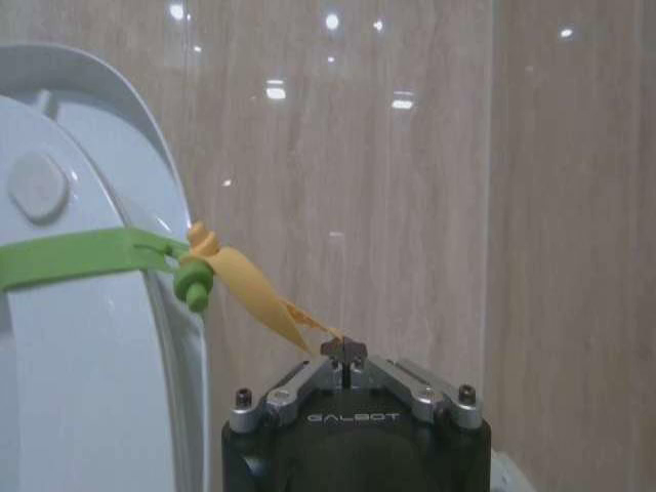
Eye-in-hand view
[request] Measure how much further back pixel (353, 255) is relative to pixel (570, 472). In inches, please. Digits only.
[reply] 4.6
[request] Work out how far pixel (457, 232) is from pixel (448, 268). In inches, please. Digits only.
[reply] 1.6
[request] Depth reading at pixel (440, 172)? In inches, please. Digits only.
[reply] 18.4
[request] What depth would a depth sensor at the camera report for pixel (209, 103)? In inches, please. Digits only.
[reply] 18.9
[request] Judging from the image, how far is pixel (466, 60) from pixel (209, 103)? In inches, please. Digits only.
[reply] 14.8
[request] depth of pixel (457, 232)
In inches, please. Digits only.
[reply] 18.2
